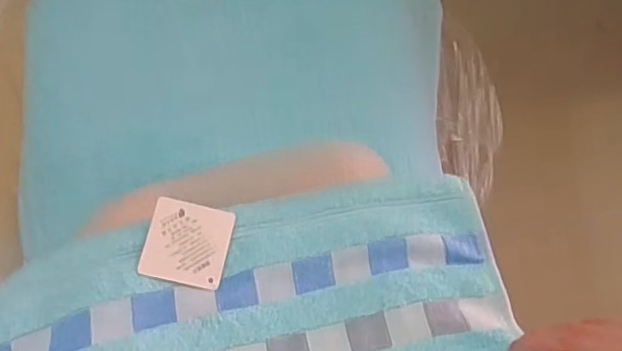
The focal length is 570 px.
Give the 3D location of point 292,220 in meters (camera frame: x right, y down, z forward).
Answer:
(-0.012, 0.029, 0.370)

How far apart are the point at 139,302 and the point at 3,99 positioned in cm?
41.4

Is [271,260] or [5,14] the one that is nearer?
[271,260]

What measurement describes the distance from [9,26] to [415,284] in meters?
0.54

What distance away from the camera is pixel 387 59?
60.5 cm

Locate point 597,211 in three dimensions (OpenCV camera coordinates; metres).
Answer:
(0.454, 0.056, 0.900)

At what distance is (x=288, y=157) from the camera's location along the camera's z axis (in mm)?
462

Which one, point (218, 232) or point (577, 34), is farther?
point (577, 34)

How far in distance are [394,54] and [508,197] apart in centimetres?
46.3

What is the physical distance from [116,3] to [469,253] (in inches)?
17.45

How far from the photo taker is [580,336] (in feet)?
0.99

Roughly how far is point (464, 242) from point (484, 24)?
831 mm

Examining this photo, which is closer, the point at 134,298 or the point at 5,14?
the point at 134,298

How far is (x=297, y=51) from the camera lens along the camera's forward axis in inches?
23.30

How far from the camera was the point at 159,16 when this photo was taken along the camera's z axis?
1.967ft

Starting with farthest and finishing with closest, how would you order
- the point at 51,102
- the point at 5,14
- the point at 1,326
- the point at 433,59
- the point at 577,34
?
the point at 577,34 → the point at 433,59 → the point at 5,14 → the point at 51,102 → the point at 1,326

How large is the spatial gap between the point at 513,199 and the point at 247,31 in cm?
57.8

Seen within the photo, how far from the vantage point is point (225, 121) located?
555 millimetres

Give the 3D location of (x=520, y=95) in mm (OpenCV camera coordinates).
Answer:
(361, -138, 981)

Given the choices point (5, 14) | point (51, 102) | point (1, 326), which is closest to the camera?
point (1, 326)

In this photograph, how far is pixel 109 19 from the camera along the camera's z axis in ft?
1.92

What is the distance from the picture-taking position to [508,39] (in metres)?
1.08

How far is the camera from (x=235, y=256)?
356mm
